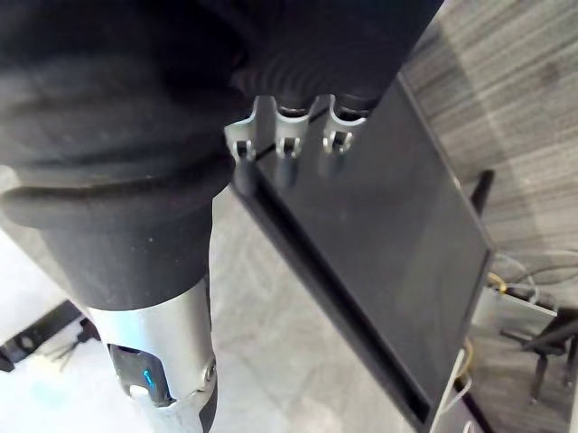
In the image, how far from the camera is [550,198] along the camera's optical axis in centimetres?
57.6

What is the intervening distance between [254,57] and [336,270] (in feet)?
0.822

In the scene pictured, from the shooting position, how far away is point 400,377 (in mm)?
311

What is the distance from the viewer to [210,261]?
0.222 meters

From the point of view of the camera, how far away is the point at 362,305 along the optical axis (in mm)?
300

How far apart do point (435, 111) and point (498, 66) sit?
0.426 ft

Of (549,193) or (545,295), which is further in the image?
(545,295)

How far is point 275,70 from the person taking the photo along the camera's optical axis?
7.2 centimetres

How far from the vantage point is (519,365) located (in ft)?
2.909

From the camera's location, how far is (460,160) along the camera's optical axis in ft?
2.100

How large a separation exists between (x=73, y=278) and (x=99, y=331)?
17 millimetres

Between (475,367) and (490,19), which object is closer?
(490,19)

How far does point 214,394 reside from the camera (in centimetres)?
9.6

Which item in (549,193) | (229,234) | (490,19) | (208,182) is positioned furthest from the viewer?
(549,193)

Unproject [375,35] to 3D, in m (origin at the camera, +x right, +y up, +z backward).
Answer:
(0.025, 0.048, -0.070)

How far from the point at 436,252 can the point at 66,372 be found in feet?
2.238

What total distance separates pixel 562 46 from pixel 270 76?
0.635 m

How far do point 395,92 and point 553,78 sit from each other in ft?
1.000

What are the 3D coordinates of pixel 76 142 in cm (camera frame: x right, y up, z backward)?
(-3.2, 1.3, -4.4)

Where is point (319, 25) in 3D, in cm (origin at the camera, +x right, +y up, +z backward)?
(0.9, 4.6, -6.4)

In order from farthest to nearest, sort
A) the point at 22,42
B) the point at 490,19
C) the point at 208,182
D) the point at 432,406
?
the point at 490,19 > the point at 432,406 > the point at 208,182 > the point at 22,42

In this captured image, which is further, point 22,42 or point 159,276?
point 159,276

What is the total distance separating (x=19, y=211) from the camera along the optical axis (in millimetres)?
53
